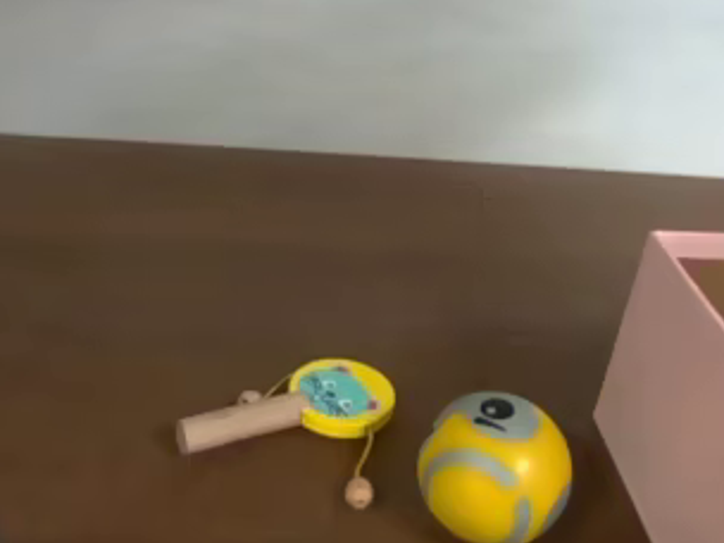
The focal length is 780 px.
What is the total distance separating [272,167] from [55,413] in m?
0.285

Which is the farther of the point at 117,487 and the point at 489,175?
the point at 489,175

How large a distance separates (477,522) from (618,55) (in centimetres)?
43.0

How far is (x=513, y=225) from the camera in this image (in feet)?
1.760

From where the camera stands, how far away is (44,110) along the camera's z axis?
590mm

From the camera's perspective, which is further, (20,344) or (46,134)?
(46,134)

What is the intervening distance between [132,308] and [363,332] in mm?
125

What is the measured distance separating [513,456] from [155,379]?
0.596 ft

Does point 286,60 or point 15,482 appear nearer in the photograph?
point 15,482

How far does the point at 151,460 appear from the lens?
0.328 m

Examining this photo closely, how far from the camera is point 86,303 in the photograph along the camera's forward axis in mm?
418

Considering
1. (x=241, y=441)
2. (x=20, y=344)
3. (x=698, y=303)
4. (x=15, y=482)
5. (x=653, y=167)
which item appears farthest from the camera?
(x=653, y=167)

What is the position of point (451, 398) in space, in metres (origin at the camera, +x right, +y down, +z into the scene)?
(0.044, 0.062, 0.377)

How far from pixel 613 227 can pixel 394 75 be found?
199 millimetres

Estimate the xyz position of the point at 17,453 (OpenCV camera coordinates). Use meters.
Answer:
(-0.144, 0.076, 0.326)

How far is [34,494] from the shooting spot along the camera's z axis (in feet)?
1.013

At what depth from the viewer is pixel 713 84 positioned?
1.968ft

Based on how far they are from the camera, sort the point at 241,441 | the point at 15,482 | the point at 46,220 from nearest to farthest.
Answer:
the point at 15,482 → the point at 241,441 → the point at 46,220

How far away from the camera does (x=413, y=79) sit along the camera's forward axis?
0.590 m

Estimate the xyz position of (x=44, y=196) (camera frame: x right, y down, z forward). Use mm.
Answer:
(-210, -50, 516)

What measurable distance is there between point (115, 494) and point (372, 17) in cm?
38.8

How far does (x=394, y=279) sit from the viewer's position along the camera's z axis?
1.521 feet

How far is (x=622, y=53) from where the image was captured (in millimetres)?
585
